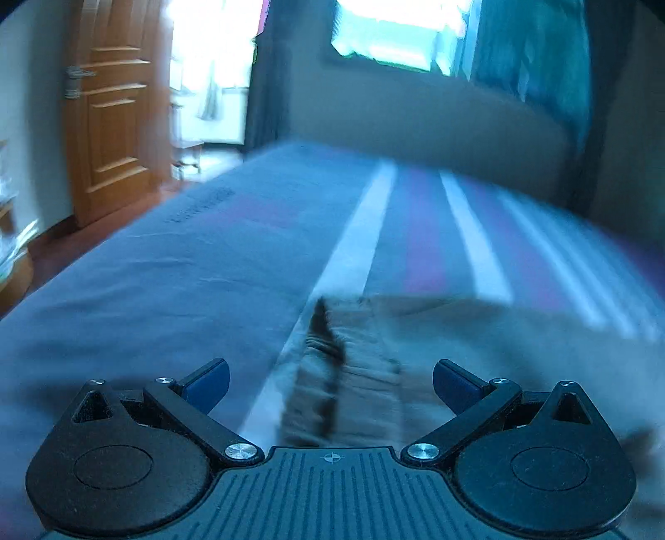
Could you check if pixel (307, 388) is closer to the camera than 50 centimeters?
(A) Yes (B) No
(A) Yes

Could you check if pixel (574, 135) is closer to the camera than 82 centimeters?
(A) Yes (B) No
(B) No

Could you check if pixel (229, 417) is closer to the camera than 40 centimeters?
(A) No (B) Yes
(B) Yes

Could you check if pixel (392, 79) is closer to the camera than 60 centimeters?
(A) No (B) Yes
(A) No

